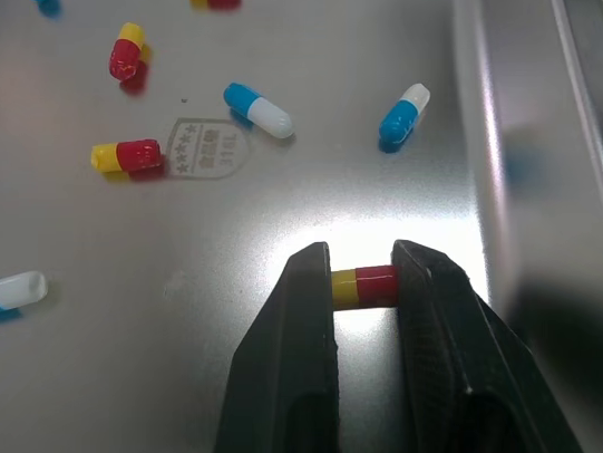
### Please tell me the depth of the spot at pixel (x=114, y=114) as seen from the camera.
12.9 cm.

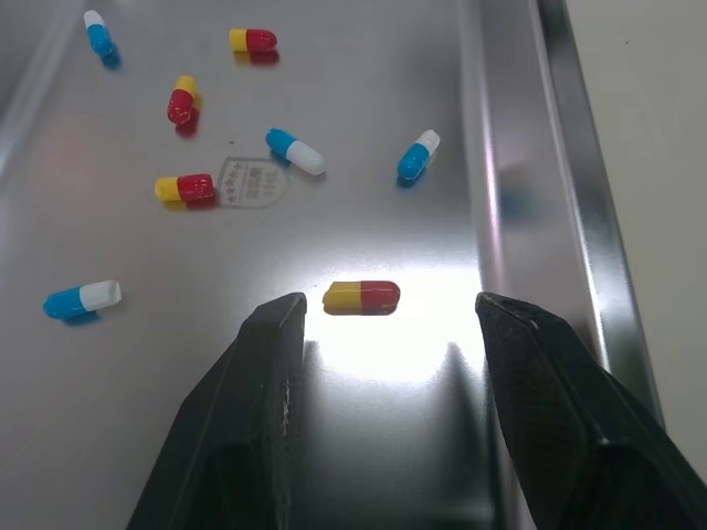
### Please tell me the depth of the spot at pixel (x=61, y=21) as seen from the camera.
17.3 cm.

